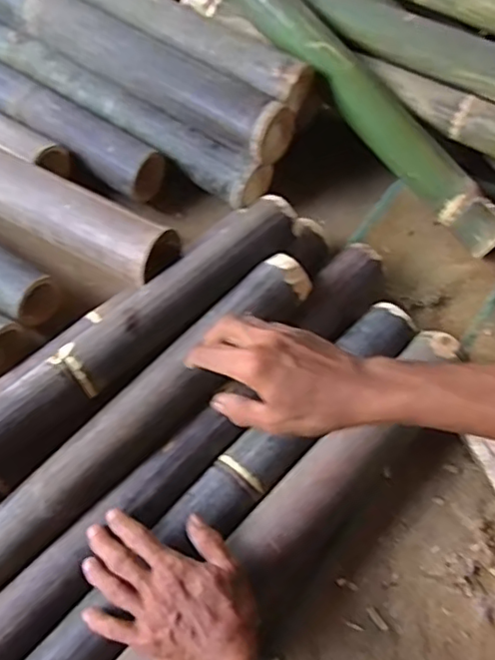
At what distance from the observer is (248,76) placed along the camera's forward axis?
0.765 meters

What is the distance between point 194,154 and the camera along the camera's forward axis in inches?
31.57

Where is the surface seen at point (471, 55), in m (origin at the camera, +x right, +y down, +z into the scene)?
(0.279, -0.340, 0.757)

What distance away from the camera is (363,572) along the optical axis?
1.990 ft

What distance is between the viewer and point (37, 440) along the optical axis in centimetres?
60.3

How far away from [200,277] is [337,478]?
0.255 meters

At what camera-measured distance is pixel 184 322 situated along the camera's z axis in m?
0.636

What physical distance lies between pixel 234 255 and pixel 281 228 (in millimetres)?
72

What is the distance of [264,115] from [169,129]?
0.147 meters

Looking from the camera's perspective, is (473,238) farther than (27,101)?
No

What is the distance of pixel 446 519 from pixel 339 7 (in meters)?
0.670

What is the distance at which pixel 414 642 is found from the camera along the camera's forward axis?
0.574 m

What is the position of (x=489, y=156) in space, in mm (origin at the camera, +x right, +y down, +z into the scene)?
(315, -224, 782)

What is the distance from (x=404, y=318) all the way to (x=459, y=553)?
0.875ft

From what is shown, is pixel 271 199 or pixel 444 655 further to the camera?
pixel 271 199

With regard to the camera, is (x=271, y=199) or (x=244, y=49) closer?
(x=271, y=199)

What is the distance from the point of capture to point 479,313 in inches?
29.19

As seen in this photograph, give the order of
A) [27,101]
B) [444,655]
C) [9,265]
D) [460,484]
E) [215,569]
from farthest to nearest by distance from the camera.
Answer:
[27,101] > [9,265] > [460,484] > [444,655] > [215,569]

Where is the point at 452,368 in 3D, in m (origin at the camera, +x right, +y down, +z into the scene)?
(0.150, 0.029, 0.429)

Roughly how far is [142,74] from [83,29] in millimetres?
108

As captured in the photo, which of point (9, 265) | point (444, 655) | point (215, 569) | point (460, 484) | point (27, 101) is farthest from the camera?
point (27, 101)

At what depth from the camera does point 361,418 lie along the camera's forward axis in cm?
44.2

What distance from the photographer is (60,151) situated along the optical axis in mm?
803
